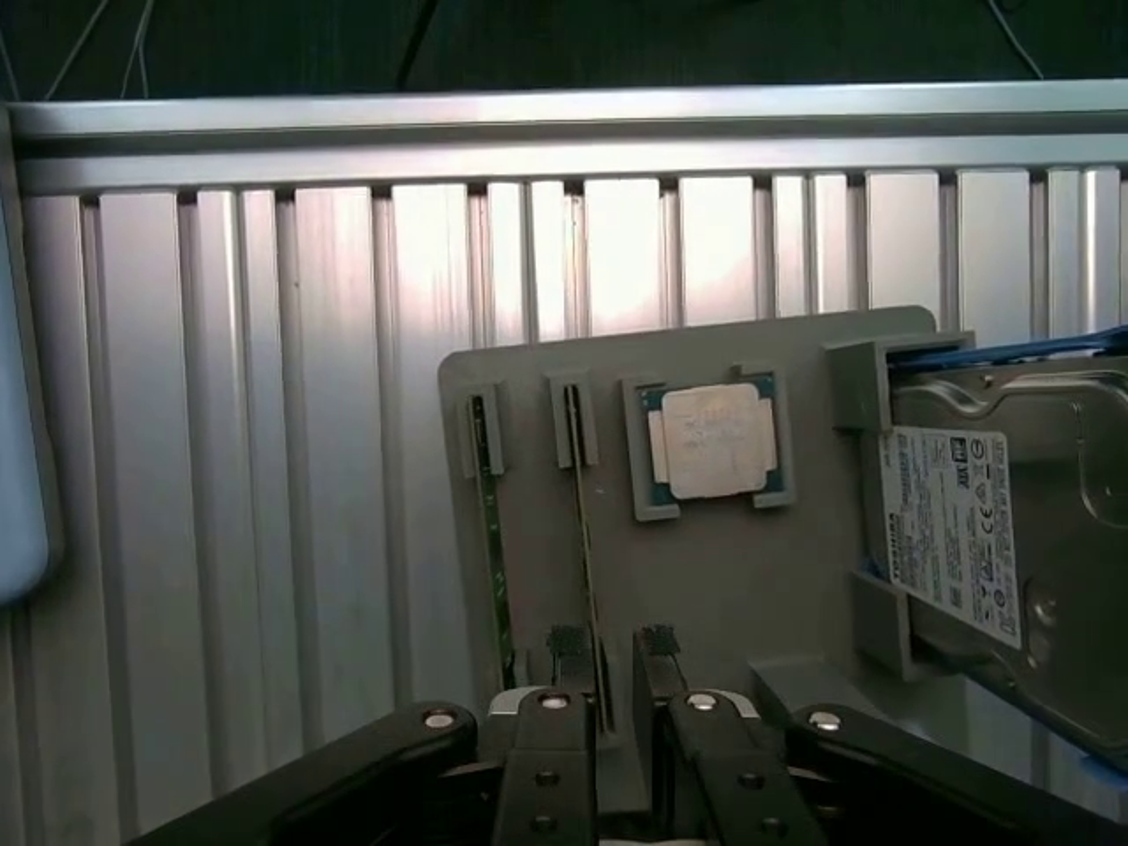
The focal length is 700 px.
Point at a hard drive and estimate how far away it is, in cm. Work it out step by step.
Location: (1005, 457)
Edge pixels: (1003, 363), (1003, 697)
Size in pixels = 697 - 363 = 334 px
Actual size ≈ 10.0 cm
Distance = focal length · actual size / size in pixels = 700 · 10.0 / 334 = 21.0 cm
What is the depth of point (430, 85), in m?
1.09
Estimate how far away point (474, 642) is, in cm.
28.9
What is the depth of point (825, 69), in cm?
111.0
